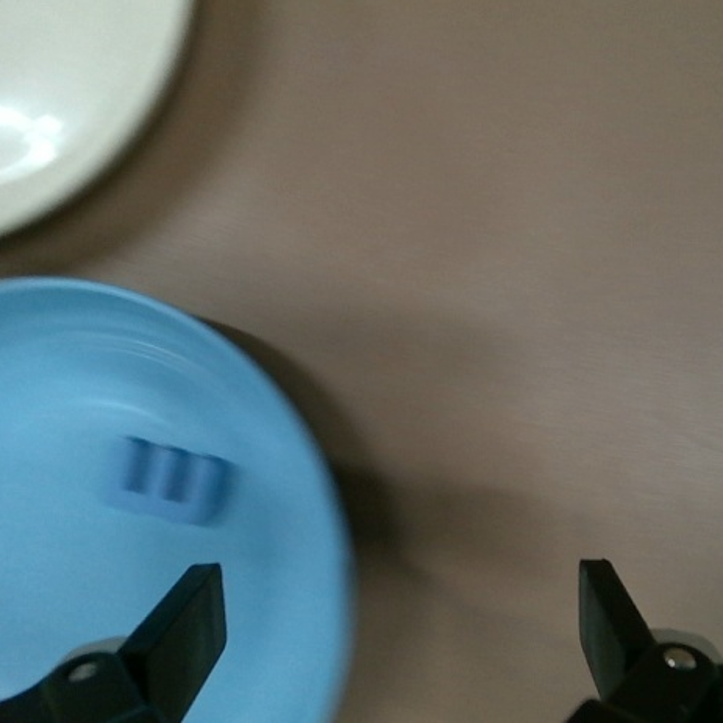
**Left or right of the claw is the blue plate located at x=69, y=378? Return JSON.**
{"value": "left"}

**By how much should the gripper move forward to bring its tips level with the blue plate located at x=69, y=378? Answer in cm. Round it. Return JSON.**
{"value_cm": 5}

